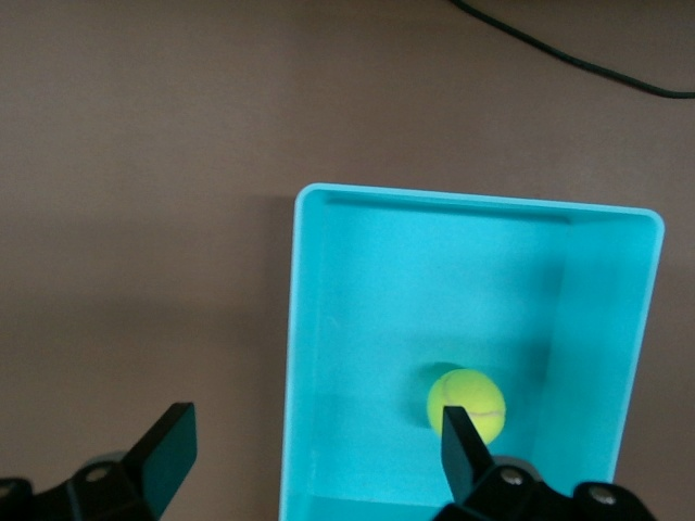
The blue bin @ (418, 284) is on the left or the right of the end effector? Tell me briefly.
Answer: Right for the blue bin @ (418, 284).
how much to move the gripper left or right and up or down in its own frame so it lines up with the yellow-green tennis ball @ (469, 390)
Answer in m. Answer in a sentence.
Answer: To line the gripper up with the yellow-green tennis ball @ (469, 390) in its own frame, it should move 0.111 metres right and 0.067 metres down.
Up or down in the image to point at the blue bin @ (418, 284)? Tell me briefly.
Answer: Up.
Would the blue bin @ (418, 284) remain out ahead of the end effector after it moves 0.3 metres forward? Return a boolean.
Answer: False
